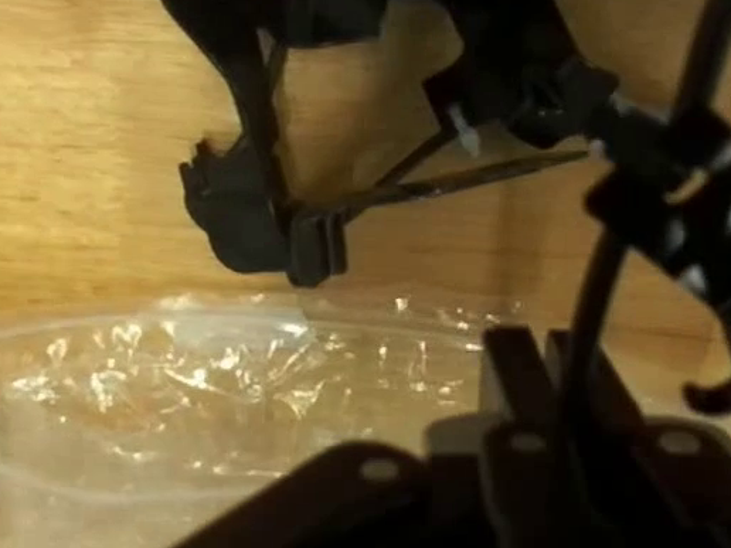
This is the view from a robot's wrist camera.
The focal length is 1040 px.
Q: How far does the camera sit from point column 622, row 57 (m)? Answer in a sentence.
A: Point column 622, row 57 lies at roughly 0.286 metres from the camera.
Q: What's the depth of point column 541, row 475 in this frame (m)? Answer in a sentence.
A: The z-distance from the camera to point column 541, row 475 is 0.120 metres.
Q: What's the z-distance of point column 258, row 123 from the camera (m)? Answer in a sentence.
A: The distance from the camera to point column 258, row 123 is 0.270 metres.
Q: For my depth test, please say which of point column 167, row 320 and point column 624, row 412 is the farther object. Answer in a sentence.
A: From the camera's viewpoint, the farther of point column 167, row 320 and point column 624, row 412 is point column 167, row 320.
